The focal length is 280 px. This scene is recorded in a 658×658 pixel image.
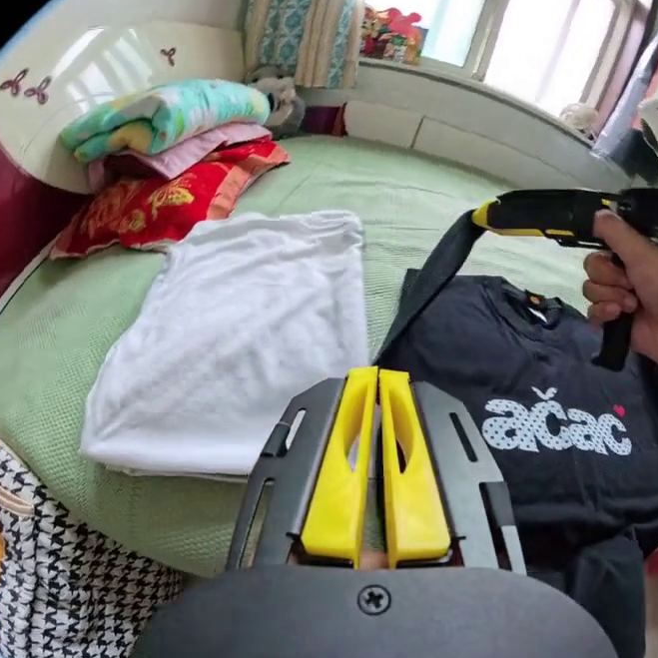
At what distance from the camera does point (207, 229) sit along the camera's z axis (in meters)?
0.41

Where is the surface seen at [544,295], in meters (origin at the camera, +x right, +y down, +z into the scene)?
(0.441, -0.093, 0.478)

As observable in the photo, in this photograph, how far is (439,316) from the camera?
39.3 cm

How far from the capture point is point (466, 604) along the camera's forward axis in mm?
32

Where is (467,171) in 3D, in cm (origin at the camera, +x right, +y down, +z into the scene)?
(63.8, -81.9, 119.5)

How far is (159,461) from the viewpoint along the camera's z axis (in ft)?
0.69

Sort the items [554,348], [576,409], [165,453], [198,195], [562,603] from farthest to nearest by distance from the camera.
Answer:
[198,195], [554,348], [576,409], [165,453], [562,603]

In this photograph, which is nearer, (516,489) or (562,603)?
(562,603)

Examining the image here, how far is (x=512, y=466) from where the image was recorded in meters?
0.24

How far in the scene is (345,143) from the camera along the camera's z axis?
1.21m

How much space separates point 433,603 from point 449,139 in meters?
1.71

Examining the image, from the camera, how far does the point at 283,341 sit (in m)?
0.29

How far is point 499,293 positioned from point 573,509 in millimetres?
378

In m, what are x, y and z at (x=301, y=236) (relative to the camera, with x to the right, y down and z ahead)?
(-0.043, -0.135, 0.406)

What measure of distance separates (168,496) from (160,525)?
3.5cm

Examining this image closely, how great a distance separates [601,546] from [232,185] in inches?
37.09

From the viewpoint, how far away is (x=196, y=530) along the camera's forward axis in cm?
21.7

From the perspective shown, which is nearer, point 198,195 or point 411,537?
point 411,537

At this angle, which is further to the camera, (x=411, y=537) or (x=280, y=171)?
(x=280, y=171)

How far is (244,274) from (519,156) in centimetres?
165.5

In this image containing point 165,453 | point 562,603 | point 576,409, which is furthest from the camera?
point 576,409

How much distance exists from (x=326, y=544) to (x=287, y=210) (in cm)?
66.9

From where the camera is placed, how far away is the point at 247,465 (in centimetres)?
22.2
